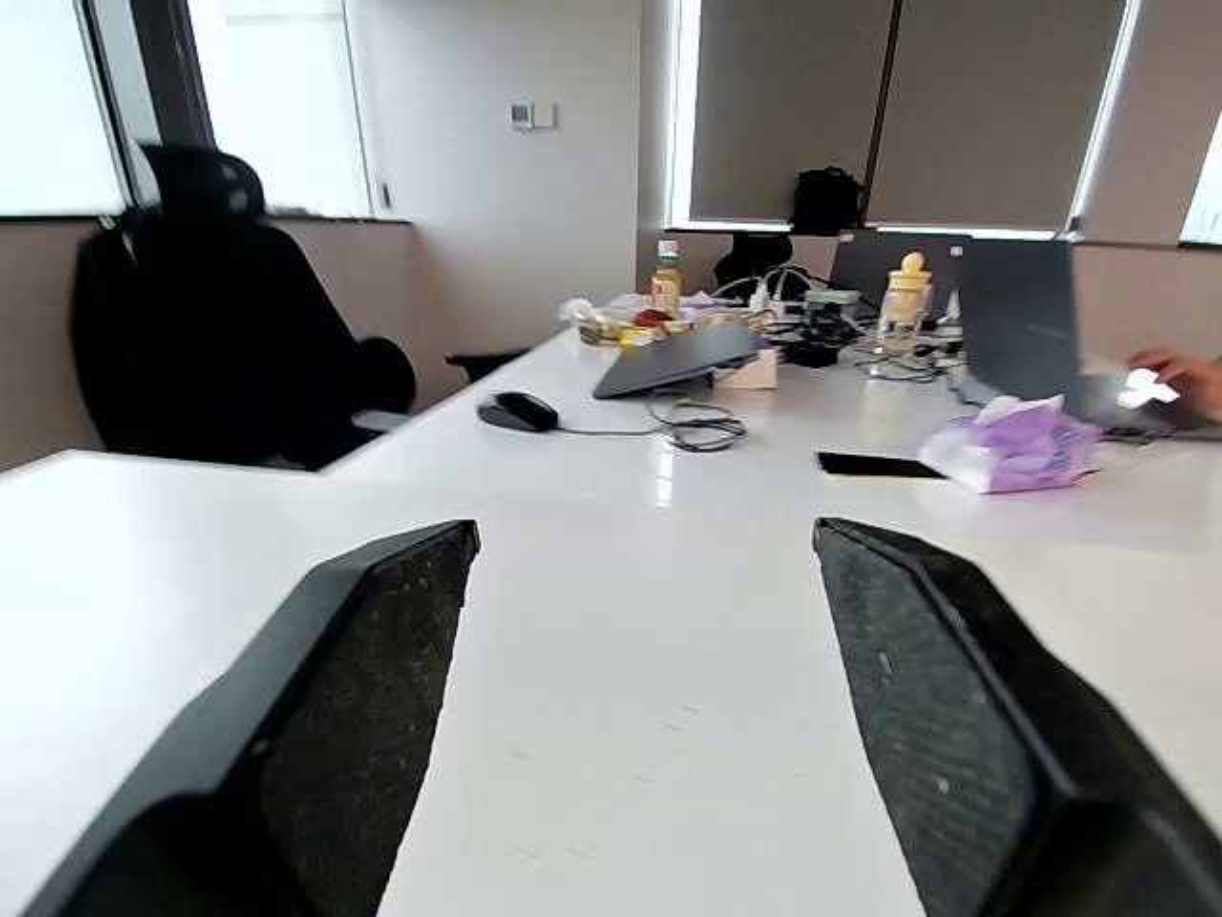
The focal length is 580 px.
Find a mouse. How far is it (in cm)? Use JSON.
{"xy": [510, 409], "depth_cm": 65.6}
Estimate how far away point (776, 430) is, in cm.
68.5
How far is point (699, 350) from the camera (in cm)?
82.7
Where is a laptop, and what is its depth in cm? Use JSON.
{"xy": [711, 352], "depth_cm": 79.9}
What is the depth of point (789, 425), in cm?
71.1
